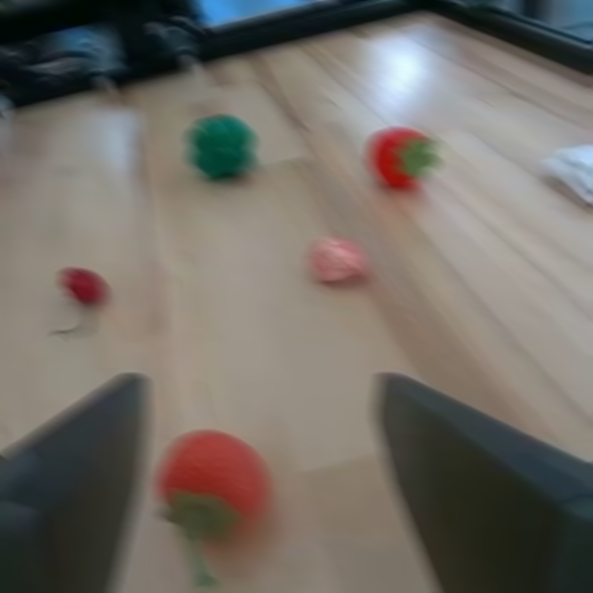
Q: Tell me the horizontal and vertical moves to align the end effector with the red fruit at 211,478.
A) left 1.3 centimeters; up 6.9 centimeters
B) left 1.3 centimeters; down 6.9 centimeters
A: B
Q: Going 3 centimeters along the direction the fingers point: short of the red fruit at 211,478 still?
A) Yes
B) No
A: A
